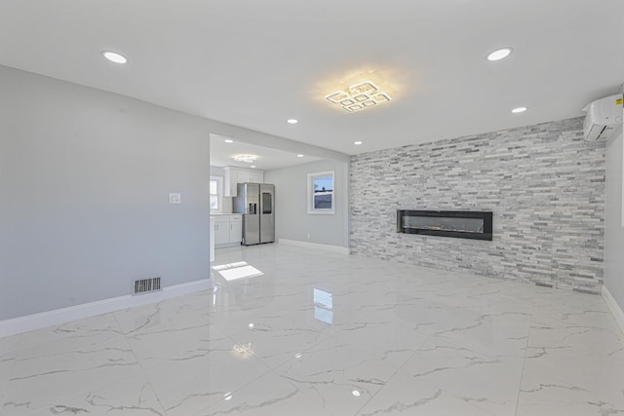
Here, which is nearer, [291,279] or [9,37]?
[9,37]

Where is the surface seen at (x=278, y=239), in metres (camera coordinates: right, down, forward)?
(-1.04, 0.96, 8.27)

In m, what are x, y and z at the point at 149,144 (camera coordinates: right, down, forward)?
(-1.90, -0.74, 3.14)

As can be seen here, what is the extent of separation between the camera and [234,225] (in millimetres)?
7629

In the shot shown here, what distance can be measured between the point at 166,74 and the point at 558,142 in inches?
191

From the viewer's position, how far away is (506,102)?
10.0ft

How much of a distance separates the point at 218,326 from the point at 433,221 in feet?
13.2

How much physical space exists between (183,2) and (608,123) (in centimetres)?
386

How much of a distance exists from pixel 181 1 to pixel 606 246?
492cm

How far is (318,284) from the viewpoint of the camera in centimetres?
386

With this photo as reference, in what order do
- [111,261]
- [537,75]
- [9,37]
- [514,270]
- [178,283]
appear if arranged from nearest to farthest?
1. [9,37]
2. [537,75]
3. [111,261]
4. [178,283]
5. [514,270]

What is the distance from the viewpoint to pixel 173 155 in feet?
10.9

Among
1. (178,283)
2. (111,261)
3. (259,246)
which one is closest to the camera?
(111,261)

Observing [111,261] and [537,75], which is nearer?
[537,75]

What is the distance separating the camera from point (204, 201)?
3.64m

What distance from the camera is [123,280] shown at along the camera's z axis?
2.95 metres

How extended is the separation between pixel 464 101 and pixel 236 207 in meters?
6.49

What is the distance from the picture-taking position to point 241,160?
6602mm

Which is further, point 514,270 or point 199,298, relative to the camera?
point 514,270

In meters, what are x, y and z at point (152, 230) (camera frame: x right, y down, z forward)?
(-1.88, 0.26, 3.17)

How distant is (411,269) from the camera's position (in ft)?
15.8

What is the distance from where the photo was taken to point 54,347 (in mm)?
2131

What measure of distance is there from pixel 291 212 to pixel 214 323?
539cm
